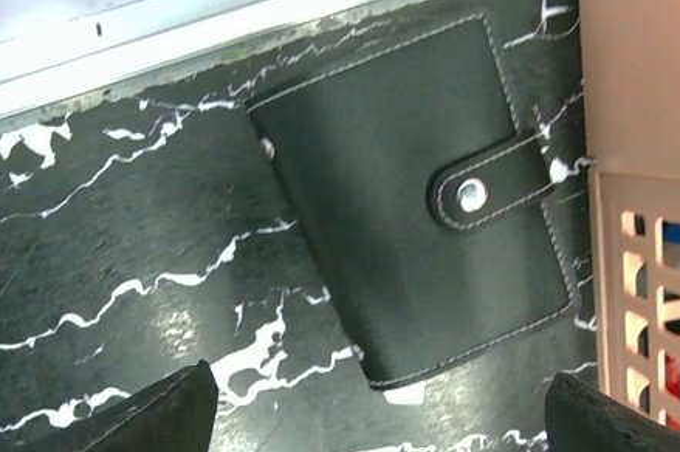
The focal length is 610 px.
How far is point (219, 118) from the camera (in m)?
0.197
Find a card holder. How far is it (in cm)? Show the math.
Position in the image: (411, 171)
Edge pixels: (363, 56), (491, 345)
Apparent size = √((491 - 363)² + (345 - 56)²) = 316 px
Actual size ≈ 10.0 cm
Distance = focal length × actual size / apparent size = 610 × 10.0 / 316 = 19.3 cm
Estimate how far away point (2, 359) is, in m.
0.208
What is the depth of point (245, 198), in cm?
20.4
